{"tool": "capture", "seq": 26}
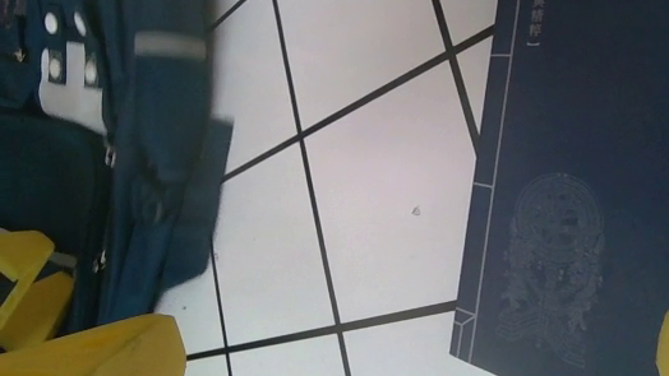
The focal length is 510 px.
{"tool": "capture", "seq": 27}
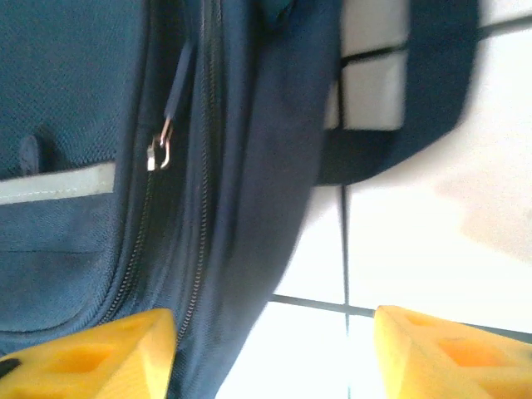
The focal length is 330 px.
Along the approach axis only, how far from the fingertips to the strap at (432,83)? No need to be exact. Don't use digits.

Forty-nine millimetres.

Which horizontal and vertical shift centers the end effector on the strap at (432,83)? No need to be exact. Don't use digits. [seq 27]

Right by fifty-four millimetres / up by fifty-nine millimetres.

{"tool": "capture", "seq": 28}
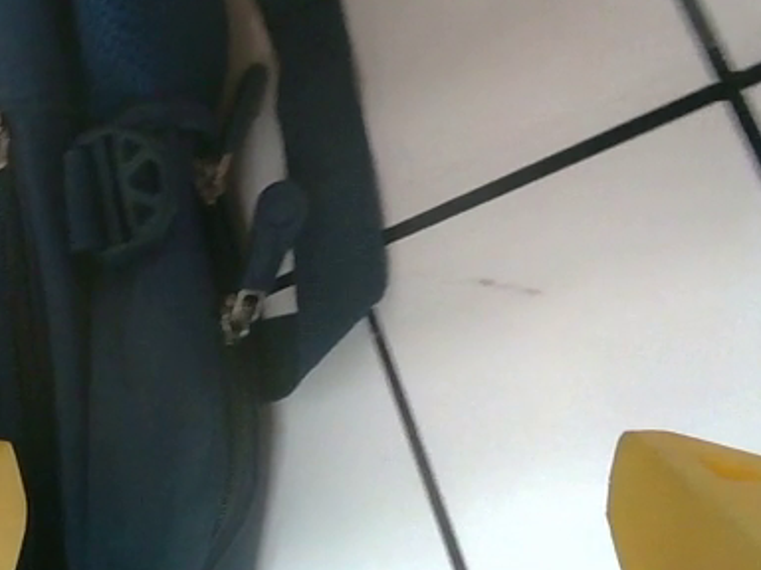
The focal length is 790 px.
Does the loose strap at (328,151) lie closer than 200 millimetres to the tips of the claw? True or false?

True.

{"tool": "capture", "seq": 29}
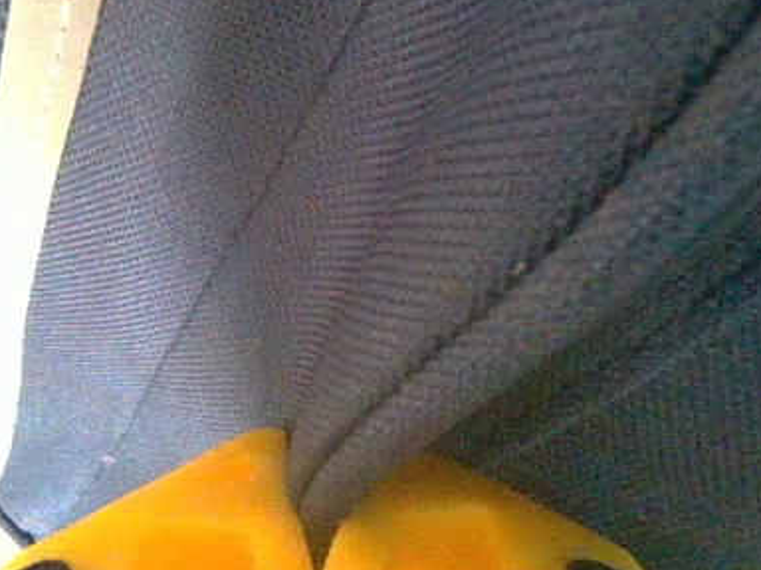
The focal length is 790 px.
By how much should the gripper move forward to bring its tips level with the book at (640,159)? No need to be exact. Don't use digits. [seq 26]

Seventy-two millimetres.

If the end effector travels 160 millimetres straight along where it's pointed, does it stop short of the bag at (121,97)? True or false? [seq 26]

True.

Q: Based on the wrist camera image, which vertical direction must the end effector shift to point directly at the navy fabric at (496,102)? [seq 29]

Up.

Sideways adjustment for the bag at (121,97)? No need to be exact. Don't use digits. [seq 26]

Left by one hundred eighty-four millimetres.

